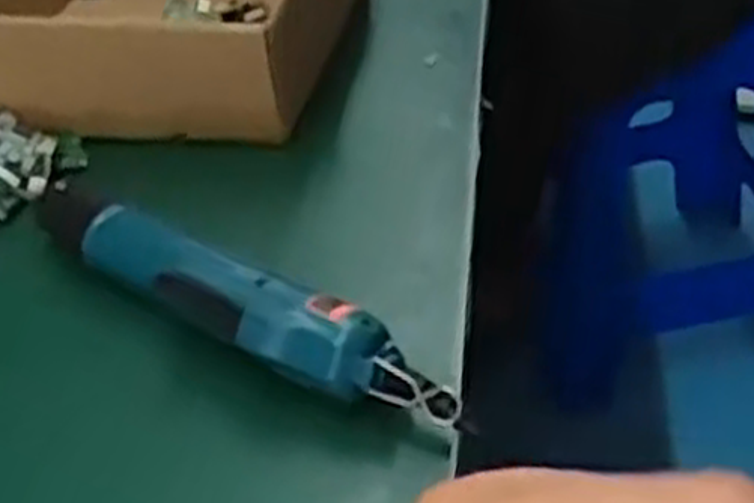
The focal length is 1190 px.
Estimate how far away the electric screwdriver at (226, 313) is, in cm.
48.7
